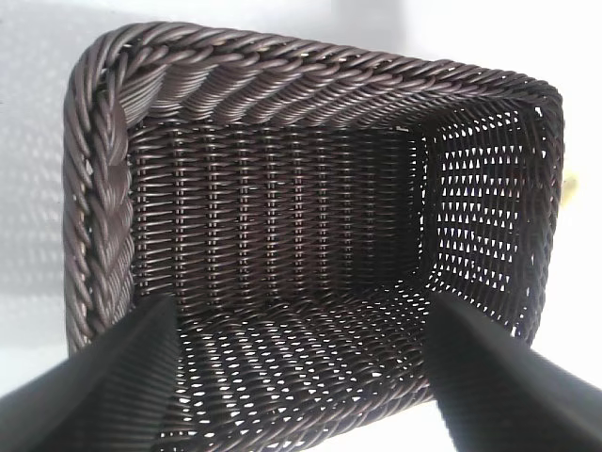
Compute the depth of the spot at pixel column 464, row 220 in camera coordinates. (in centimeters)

~32.8 centimeters

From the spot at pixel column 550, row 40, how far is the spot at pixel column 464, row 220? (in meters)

~0.223 meters

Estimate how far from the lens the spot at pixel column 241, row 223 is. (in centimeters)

~29.1 centimeters

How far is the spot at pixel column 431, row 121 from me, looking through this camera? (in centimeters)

~32.4 centimeters

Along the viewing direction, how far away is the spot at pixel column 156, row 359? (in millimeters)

~98 millimeters

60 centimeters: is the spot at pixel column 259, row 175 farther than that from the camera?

No

